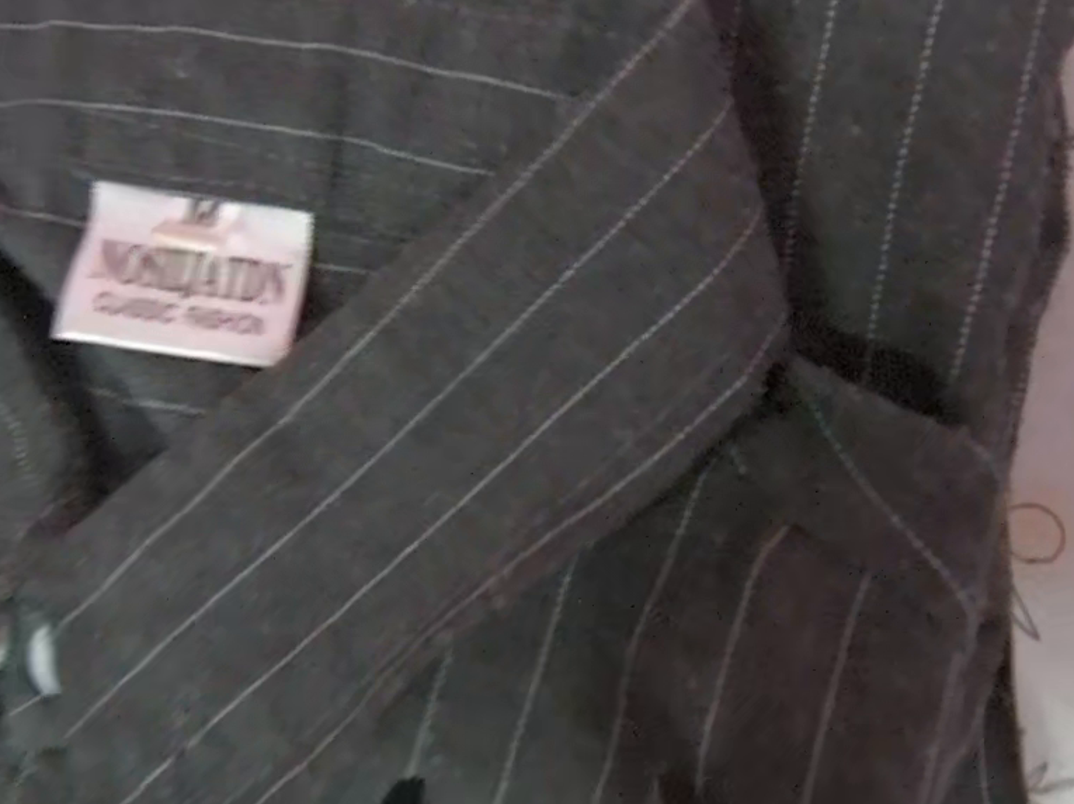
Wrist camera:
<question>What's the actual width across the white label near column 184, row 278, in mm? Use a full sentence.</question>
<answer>For the white label near column 184, row 278, the width is 21 mm.</answer>
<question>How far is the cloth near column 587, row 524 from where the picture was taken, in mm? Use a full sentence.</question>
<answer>The cloth near column 587, row 524 sits 118 mm from the camera.</answer>
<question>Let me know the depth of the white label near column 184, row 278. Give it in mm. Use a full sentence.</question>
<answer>In this image, the depth of the white label near column 184, row 278 is roughly 134 mm.</answer>
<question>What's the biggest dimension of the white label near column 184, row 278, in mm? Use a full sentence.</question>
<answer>The length of the white label near column 184, row 278 is about 33 mm.</answer>
